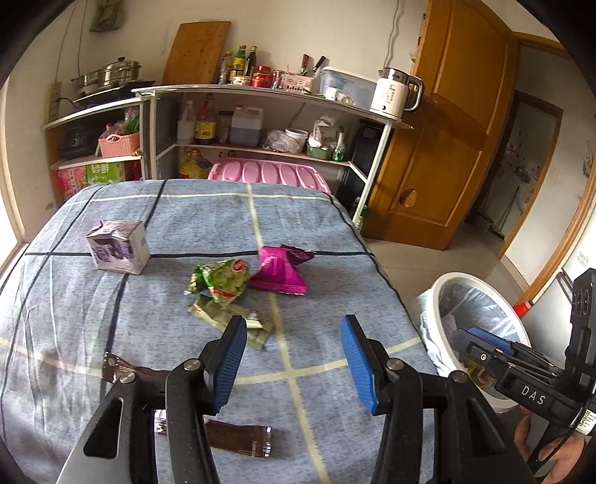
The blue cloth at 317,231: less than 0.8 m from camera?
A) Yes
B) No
A)
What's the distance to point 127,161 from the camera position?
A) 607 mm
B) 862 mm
B)
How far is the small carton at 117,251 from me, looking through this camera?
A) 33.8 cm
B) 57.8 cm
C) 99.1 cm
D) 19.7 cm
D)
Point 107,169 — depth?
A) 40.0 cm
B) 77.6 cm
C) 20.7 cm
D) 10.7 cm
B)
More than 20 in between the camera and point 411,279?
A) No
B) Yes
B)
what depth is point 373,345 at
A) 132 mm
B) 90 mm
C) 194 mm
B)
